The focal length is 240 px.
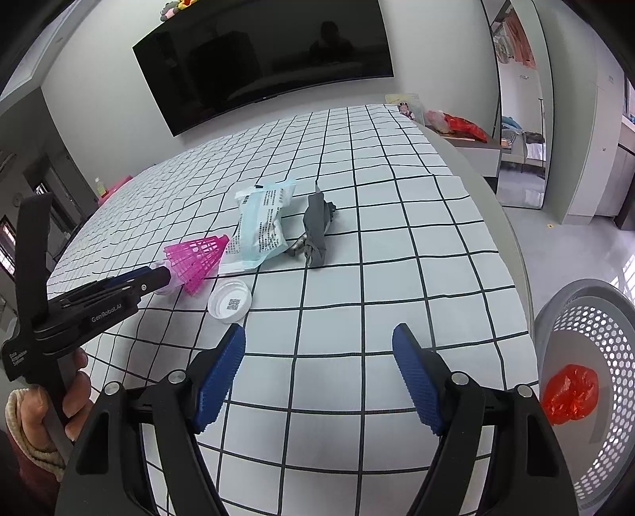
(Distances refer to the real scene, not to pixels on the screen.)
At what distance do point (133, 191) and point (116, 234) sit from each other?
0.954ft

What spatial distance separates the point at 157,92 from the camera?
3.173 feet

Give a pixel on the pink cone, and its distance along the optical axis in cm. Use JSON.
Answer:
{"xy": [196, 258], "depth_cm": 21.5}

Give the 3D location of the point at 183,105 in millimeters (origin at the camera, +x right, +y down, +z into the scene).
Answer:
(-838, -1022, 1078)

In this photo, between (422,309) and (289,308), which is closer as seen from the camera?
(422,309)

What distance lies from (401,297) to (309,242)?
0.284ft

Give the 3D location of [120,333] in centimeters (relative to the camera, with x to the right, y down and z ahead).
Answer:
(-23.9, 7.5, 21.3)

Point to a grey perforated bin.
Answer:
(595, 318)

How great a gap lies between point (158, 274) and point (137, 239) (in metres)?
0.26

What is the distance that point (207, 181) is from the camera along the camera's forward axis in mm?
404

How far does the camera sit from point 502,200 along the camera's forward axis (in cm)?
113.6

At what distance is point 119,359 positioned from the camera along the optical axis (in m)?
0.19

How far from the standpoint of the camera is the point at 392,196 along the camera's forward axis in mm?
244

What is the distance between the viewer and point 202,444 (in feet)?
0.42

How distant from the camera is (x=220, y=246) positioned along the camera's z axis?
239 mm

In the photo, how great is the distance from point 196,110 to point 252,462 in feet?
5.41

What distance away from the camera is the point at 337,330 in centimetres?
16.6

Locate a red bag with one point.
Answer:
(571,393)

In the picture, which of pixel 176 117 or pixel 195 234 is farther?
pixel 176 117

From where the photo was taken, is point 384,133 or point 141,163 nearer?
point 384,133
